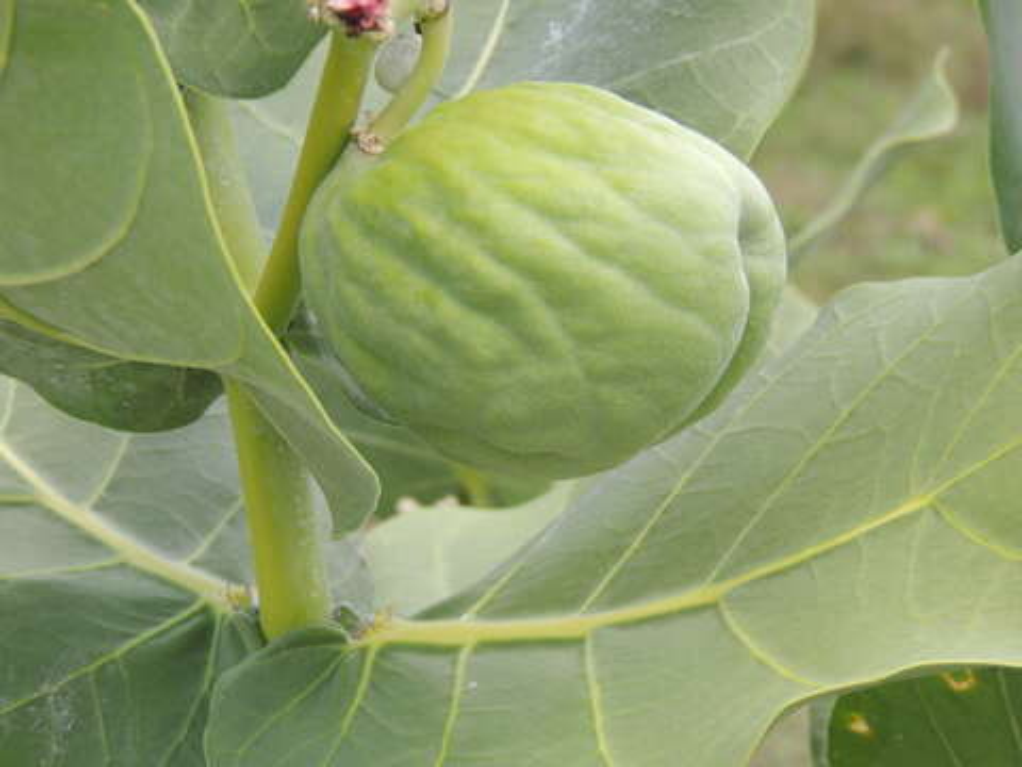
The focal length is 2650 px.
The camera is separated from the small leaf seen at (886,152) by 767mm.
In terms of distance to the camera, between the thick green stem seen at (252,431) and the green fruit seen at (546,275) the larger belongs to the thick green stem.
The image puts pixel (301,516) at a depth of 556mm.
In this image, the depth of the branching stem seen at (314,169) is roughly 506mm.
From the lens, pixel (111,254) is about 462mm away.
